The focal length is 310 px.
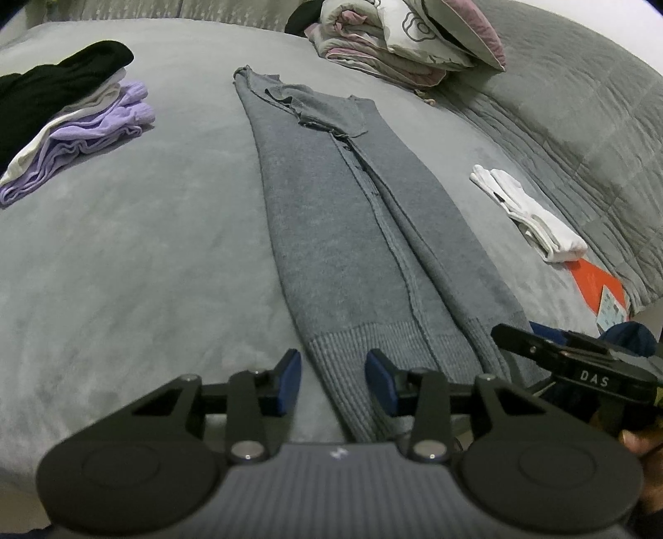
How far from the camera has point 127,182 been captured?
0.19 m

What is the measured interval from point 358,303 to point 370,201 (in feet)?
0.41

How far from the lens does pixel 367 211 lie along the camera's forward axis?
274 mm

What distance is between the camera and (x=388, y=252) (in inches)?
9.76

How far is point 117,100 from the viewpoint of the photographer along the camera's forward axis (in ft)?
0.69

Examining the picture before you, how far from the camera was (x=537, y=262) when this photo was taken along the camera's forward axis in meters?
0.39

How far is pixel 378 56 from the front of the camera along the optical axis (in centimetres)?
89.0

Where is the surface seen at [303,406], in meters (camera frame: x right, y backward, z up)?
(-0.017, -0.148, -0.060)

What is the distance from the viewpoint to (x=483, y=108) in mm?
883

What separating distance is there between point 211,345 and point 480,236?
0.34 m

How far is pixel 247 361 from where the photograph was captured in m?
0.15

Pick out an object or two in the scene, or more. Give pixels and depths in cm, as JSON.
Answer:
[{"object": "long grey knit garment", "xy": [352, 232], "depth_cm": 24.5}, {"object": "orange card", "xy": [598, 285], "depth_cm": 47.6}]

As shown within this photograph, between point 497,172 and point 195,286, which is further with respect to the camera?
point 497,172

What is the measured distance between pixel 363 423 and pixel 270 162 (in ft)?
0.77

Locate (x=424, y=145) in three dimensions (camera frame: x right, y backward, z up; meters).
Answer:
(0.161, -0.522, 0.265)

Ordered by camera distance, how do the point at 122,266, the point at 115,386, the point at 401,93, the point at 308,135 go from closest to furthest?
the point at 115,386 < the point at 122,266 < the point at 308,135 < the point at 401,93

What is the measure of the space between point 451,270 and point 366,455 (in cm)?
23.3

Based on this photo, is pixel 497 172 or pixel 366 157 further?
pixel 497 172
